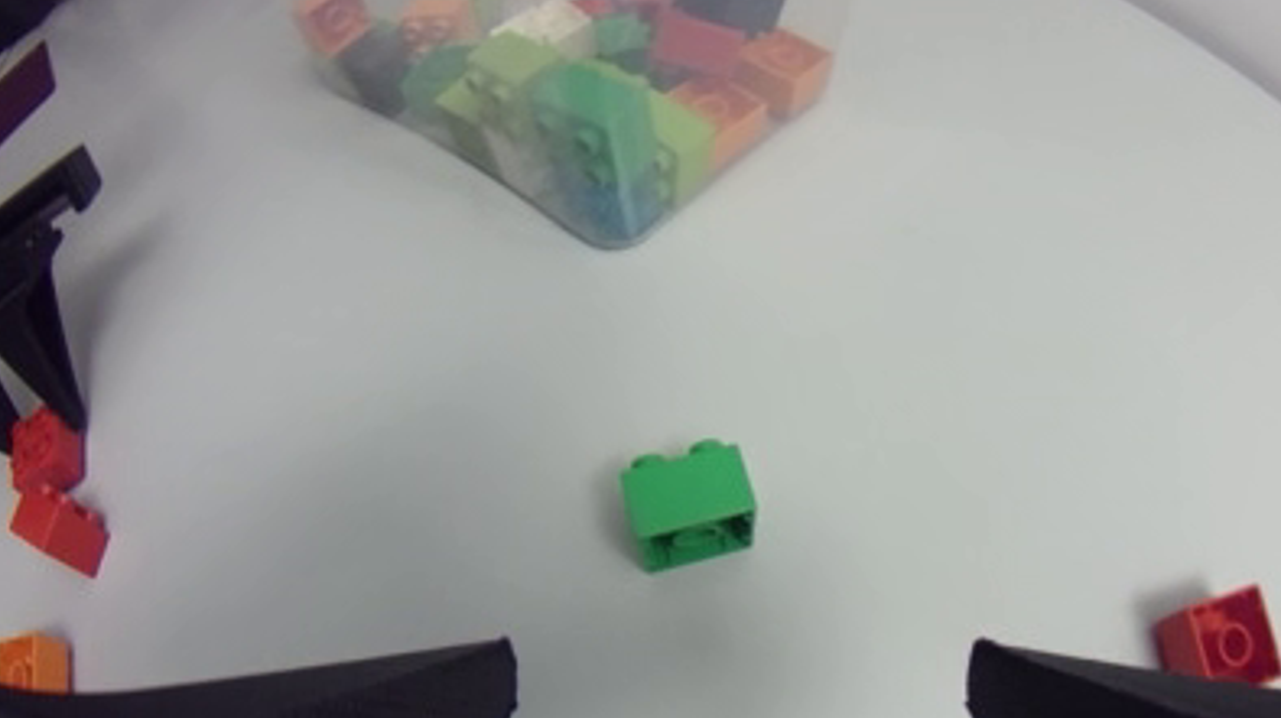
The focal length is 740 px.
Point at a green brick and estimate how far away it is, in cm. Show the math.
Location: (687, 508)
Endpoints: (625, 520), (751, 489)
Size in the image = √((751 - 625)² + (520 - 489)²) = 130 px
Actual size ≈ 3.3 cm
Distance = focal length × actual size / size in the image = 740 × 3.3 / 130 = 18.8 cm
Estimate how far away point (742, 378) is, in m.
0.237
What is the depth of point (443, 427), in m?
0.227
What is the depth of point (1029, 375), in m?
0.241
